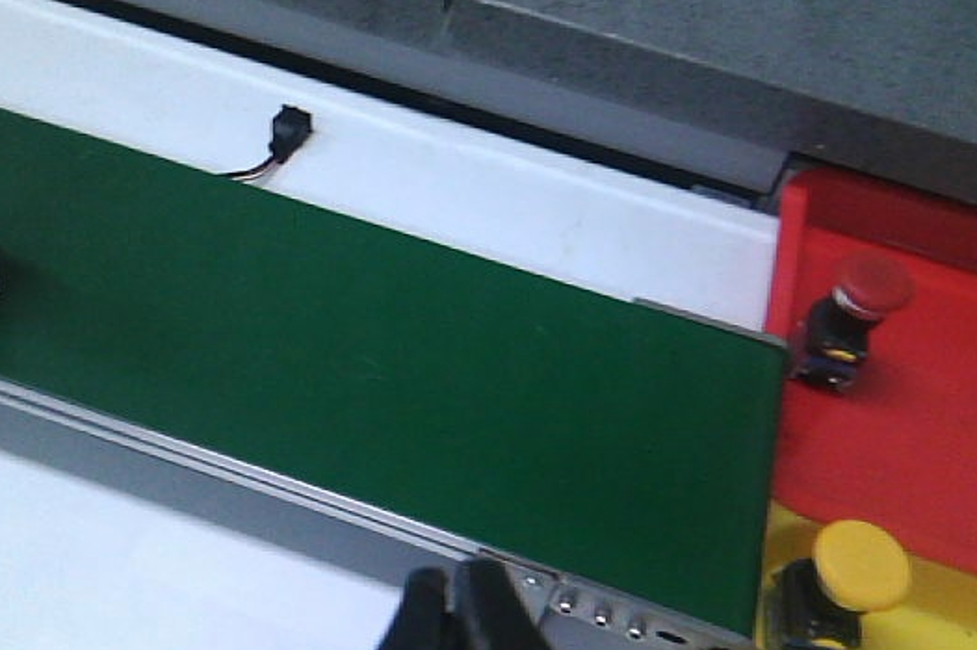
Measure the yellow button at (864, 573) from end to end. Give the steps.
True size ≈ 3.6 cm
Edge pixels: (852, 521), (874, 610)
Size in pixels = √((874 - 852)² + (610 - 521)²) = 92 px
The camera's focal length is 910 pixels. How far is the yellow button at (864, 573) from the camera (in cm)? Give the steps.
Distance = focal length · true size / size in pixels = 910 · 3.6 / 92 = 35.6 cm
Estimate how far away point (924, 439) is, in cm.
49.3
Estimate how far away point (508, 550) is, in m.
0.363
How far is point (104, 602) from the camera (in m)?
0.407
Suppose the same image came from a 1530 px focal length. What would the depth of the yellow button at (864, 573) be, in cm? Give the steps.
Distance = focal length · true size / size in pixels = 1530 · 3.6 / 92 = 59.9 cm
